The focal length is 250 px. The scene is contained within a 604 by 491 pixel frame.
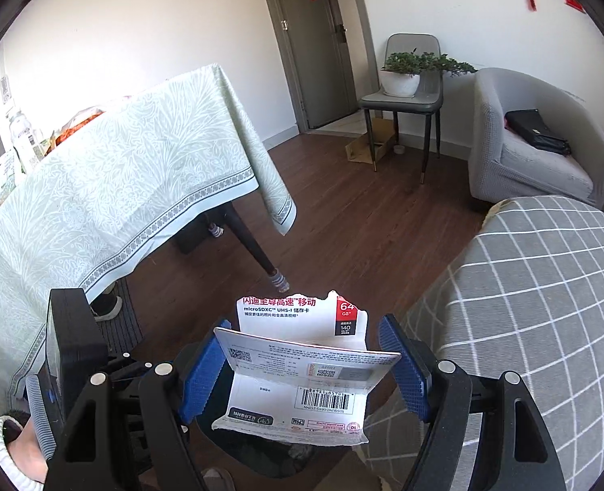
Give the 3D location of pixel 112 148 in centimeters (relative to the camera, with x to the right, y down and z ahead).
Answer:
(-32.0, -16.7, 30.3)

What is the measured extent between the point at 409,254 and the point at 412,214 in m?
0.25

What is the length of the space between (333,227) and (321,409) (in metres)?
0.98

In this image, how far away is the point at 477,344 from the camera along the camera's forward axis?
120 millimetres

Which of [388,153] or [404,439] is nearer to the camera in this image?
[404,439]

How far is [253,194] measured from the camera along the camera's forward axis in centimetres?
144.7

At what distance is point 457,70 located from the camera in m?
0.84

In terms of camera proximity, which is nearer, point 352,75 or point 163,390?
point 163,390

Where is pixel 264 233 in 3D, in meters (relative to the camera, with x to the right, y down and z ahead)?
(-0.171, -0.055, 1.134)

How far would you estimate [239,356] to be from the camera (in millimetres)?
104

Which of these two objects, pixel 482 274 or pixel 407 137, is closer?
pixel 482 274

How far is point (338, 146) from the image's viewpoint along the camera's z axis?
175.0 centimetres

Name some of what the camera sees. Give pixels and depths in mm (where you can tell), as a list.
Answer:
- bin (241, 444)
- grey armchair (539, 158)
- plant (406, 85): 1005 mm
- torn memory card package (301, 375): 106 mm
- pale patterned cloth (104, 190): 316 mm

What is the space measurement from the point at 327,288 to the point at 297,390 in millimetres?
725

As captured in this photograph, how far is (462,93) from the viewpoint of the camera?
1008 mm

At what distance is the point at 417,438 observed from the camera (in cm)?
9.8

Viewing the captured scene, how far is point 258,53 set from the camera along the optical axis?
1.55 metres

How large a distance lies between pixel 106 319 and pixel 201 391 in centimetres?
129.8
